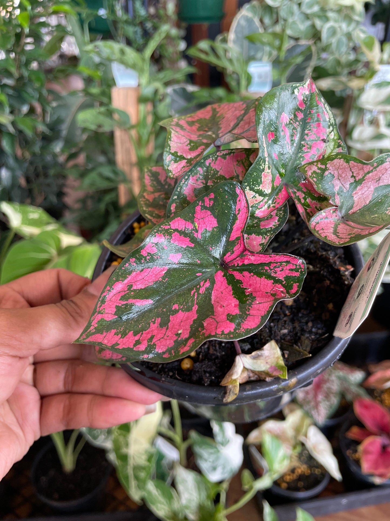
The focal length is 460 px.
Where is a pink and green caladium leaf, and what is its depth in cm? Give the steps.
Pixel: (191, 284)
Edge pixels: (80, 342), (288, 255)
Size in pixels = sqrt((288 - 80)**2 + (342 - 255)**2) = 225 px
Physical size ~ 10.6 cm
Depth = focal length * physical size / size in pixels = 460 * 10.6 / 225 = 21.7 cm
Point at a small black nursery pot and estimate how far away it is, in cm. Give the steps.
Pixel: (247, 391)
Edge pixels: (93, 276), (308, 383)
Size in pixels = sqrt((308 - 93)**2 + (383 - 276)**2) = 240 px
Physical size ~ 12.9 cm
Depth = focal length * physical size / size in pixels = 460 * 12.9 / 240 = 24.7 cm
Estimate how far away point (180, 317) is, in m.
0.219
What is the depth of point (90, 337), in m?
0.206
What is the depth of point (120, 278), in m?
0.210
